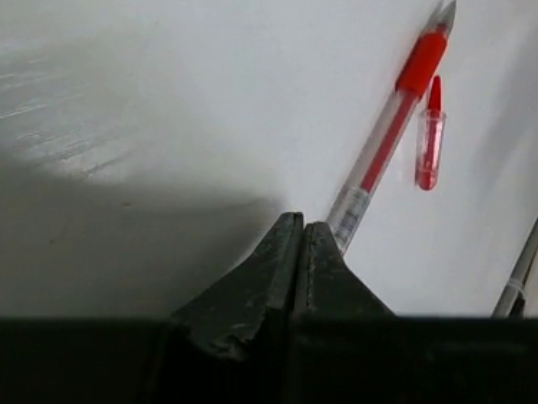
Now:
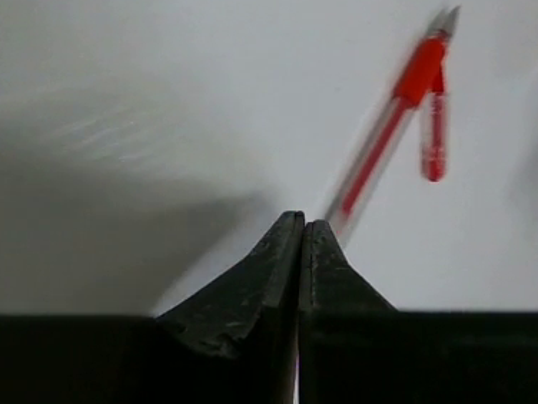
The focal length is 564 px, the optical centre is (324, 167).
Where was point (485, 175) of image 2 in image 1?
[455, 177]
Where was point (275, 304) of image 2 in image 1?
on the gripper
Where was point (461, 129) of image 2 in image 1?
[445, 137]
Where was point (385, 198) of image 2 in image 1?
[390, 202]
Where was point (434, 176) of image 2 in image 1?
[426, 186]
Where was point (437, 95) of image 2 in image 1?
[436, 108]
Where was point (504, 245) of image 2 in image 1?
[458, 239]
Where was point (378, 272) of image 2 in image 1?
[377, 269]
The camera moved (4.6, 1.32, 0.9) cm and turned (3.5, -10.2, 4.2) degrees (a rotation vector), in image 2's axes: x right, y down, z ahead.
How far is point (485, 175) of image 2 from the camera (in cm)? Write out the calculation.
Match in image 1: (455, 177)
Lens distortion: small
Corrected for the turn = (455, 177) rotated by (-3.5, 10.2, -4.2) degrees = (569, 199)
Parallax in x = 569 - 485 = 84 px
Pixels from centre = 569 - 324 = 245 px
Depth = (focal length * move right - pixels from centre * move ahead) / parallax = (564 * 4.6 - 245 * 0.9) / 84 = (2594.4 - 220.5) / 84 = 2373.9 / 84 = 28.3 cm
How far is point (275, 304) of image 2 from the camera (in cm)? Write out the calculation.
Match in image 1: it moves with the camera, so can't triangulate
Depth ≈ 8.6 cm
